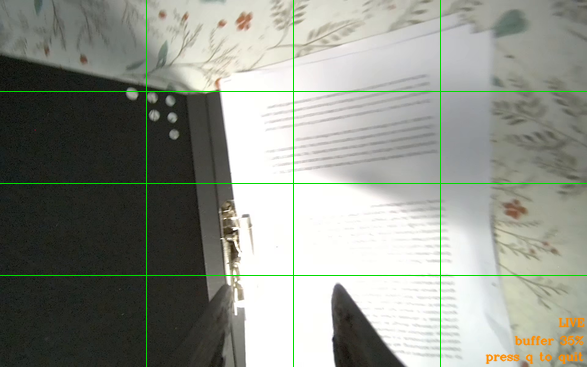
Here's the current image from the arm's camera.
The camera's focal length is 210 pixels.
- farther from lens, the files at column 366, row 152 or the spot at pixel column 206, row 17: The spot at pixel column 206, row 17.
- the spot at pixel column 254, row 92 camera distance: 19.7 cm.
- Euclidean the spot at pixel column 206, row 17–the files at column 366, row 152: 20.2 cm.
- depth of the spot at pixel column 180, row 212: 19.4 cm.
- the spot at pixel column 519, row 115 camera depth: 16.0 cm.
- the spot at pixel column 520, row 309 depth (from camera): 16.2 cm.
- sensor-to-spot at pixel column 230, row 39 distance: 20.5 cm.
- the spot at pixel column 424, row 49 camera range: 17.2 cm.
